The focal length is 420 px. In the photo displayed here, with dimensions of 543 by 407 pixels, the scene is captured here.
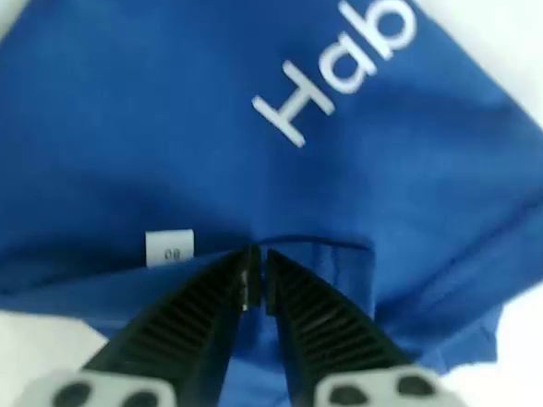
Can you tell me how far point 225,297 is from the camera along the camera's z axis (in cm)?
10.8

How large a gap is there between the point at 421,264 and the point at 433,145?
0.139 ft

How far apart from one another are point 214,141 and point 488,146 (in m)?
0.091

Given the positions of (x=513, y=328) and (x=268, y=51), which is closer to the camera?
(x=268, y=51)

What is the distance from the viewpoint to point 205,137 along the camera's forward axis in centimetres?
13.9

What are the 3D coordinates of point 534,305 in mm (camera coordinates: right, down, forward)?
(100, 39, 156)

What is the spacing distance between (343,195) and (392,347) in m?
0.064

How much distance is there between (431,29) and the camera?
126 millimetres

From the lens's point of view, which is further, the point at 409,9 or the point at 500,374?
the point at 500,374

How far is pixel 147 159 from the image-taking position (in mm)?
141

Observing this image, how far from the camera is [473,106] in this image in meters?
0.133

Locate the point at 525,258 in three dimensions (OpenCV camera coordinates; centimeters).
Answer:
(8.9, 1.9, 14.5)

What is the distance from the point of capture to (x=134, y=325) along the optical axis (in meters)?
0.095

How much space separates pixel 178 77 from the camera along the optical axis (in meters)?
0.133

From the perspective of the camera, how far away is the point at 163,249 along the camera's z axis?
14.7 centimetres

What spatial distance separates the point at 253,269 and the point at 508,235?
3.60 inches

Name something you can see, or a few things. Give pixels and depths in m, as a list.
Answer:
- folded blue shirt (189, 117): 0.137 m
